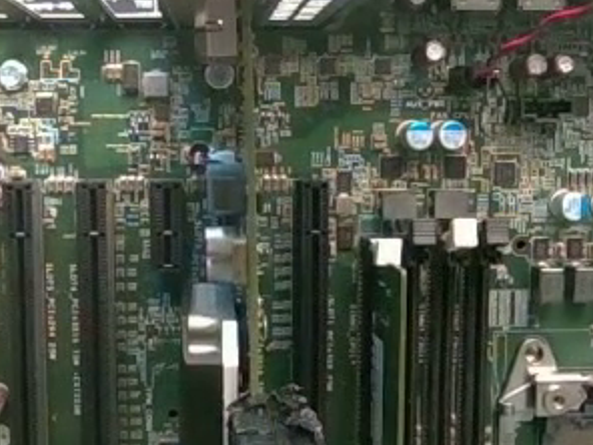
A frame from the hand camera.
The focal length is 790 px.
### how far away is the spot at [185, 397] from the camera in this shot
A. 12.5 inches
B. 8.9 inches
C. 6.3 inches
C. 6.3 inches

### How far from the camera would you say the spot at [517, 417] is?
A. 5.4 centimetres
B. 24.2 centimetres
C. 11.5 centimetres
B. 24.2 centimetres

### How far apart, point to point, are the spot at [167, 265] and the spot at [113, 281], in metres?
0.016 metres.

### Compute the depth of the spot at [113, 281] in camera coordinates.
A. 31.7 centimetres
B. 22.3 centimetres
B. 22.3 centimetres

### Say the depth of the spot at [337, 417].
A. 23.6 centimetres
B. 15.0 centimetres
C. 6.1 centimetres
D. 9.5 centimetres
A. 23.6 centimetres

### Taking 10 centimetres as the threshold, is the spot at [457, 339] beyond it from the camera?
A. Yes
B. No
A. Yes

